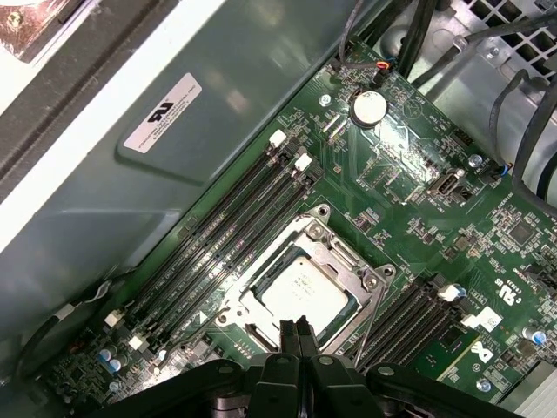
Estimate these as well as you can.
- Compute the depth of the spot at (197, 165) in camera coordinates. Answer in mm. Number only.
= 177
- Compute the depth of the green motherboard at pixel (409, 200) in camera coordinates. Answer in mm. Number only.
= 216
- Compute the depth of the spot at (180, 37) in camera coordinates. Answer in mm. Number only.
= 71
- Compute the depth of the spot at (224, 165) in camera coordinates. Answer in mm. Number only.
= 213
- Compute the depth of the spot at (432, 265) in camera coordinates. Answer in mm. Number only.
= 215
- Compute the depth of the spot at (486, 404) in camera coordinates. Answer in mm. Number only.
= 84
